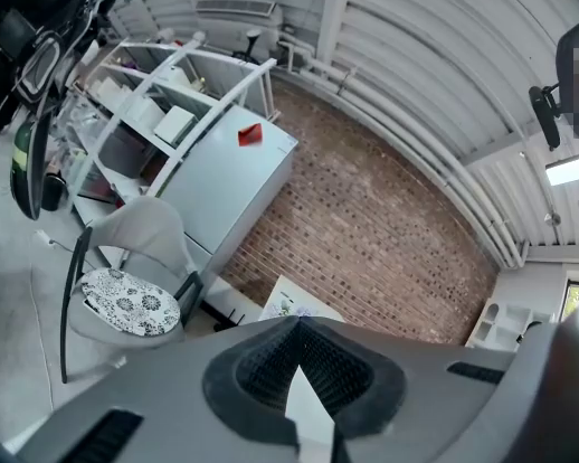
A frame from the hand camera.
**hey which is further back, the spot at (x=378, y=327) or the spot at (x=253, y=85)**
The spot at (x=378, y=327) lies farther out.

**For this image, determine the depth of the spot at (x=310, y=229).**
1.60m from the camera.

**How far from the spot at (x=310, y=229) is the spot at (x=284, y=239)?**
0.26m or so.

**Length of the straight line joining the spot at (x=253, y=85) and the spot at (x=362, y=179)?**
Close to 1.36m.

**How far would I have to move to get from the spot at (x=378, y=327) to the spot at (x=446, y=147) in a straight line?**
~2.27m

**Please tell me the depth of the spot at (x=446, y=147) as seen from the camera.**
Close to 1.46m.

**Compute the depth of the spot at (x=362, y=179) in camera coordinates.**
I'd estimate 1.64m.

